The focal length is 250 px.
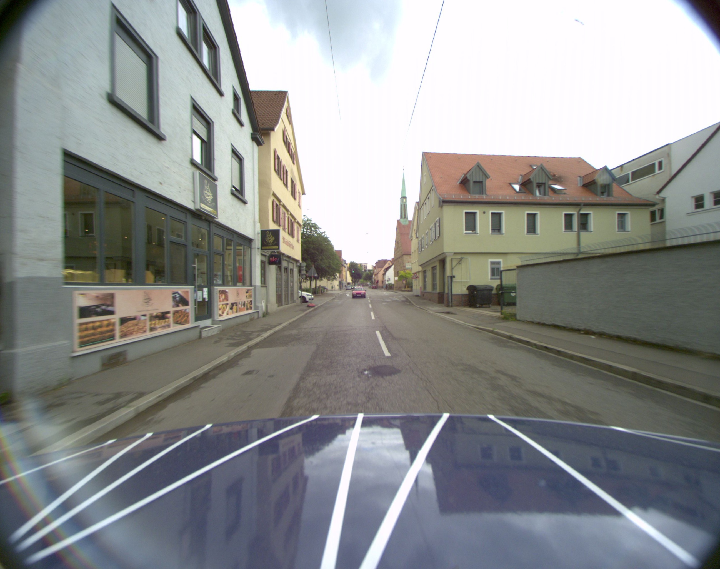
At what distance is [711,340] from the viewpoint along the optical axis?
4572 mm

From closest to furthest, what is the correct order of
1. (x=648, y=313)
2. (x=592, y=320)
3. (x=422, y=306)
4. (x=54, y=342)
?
(x=54, y=342)
(x=648, y=313)
(x=592, y=320)
(x=422, y=306)

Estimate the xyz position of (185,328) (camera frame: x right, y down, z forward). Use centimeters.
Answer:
(-473, 111, 682)

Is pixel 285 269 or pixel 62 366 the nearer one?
pixel 62 366

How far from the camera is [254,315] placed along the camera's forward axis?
10985 mm

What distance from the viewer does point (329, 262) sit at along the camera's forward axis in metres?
37.6

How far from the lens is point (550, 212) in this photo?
17.0 meters

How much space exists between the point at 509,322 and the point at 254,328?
1015cm

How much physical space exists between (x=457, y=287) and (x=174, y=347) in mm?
15287

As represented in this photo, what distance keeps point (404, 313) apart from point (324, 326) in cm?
593

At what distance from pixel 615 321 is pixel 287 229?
15.7 metres

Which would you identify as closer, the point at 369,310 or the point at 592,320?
the point at 592,320

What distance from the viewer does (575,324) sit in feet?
24.1

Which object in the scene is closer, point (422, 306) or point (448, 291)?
point (448, 291)

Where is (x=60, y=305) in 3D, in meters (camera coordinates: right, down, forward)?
(-4.73, 0.29, 3.97)

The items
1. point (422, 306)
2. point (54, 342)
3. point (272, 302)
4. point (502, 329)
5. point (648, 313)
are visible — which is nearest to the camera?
point (54, 342)

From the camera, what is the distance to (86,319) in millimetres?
4346

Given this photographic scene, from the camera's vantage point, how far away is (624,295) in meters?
5.99

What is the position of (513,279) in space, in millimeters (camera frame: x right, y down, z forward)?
(10277, -510, 17046)

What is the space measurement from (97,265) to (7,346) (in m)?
1.81

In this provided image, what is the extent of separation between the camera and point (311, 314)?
15.4 m

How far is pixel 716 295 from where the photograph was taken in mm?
4488

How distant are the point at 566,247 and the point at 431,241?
894cm
